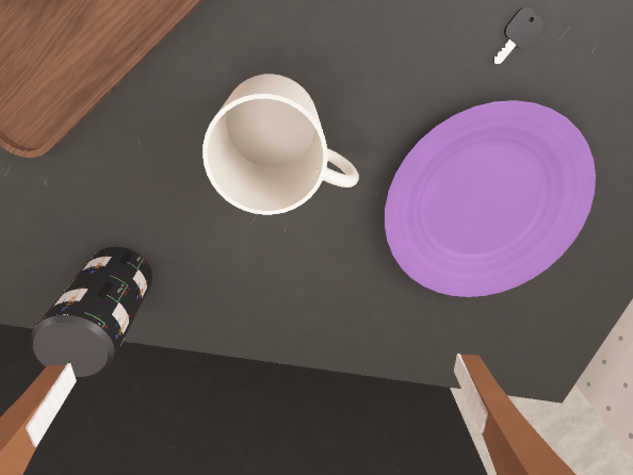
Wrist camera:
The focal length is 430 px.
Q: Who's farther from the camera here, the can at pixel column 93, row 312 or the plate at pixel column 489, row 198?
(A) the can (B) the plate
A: B
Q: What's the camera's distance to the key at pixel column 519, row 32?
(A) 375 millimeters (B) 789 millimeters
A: A
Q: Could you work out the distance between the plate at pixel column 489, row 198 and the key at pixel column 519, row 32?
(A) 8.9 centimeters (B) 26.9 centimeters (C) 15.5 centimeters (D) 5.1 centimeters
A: C
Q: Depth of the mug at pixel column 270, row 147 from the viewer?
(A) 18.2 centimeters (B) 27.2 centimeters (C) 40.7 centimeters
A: C
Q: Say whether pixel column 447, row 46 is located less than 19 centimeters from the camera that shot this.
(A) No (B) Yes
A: A
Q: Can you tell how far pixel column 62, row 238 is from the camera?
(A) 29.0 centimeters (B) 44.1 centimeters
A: B
